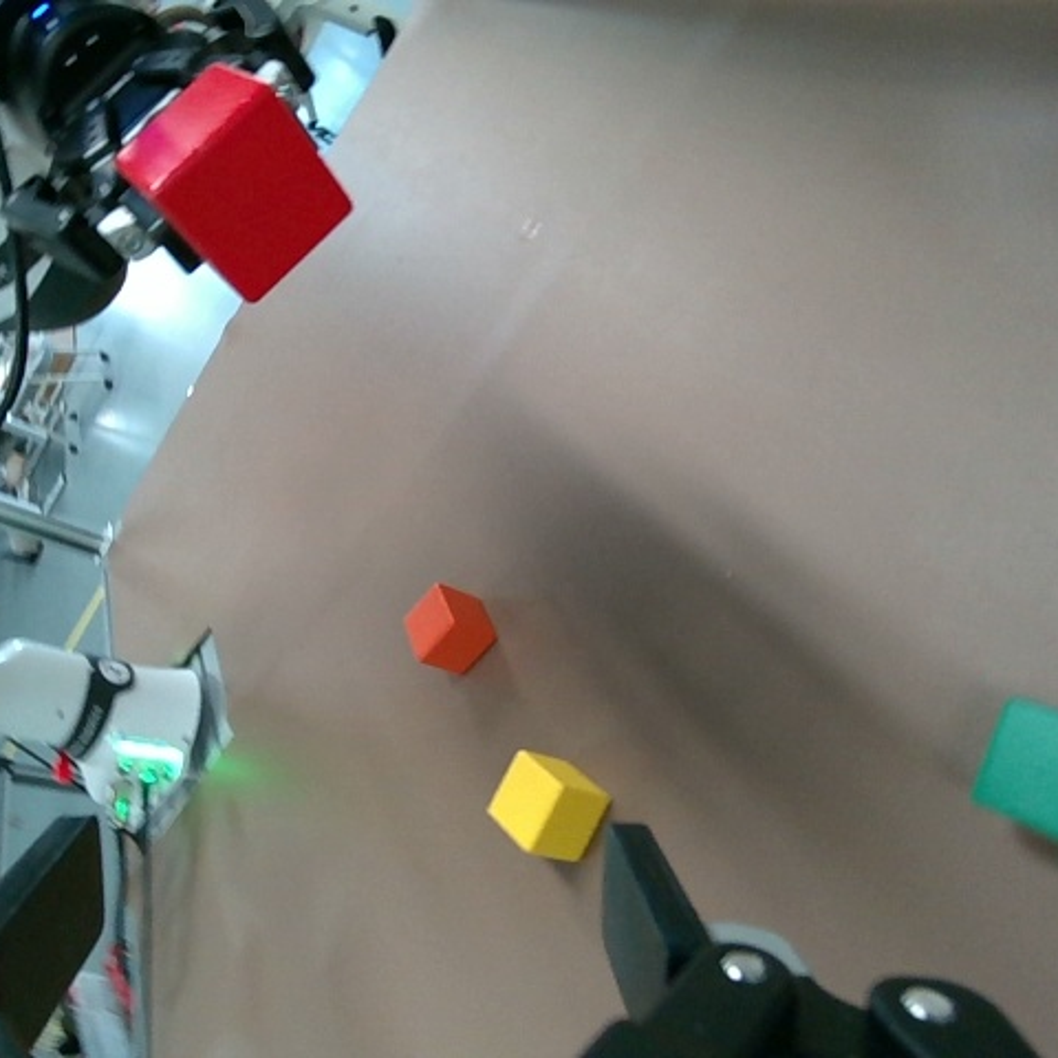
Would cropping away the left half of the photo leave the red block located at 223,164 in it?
No
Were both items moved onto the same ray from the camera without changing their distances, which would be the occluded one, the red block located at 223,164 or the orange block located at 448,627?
The orange block
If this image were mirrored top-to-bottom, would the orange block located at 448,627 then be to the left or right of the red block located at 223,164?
Right
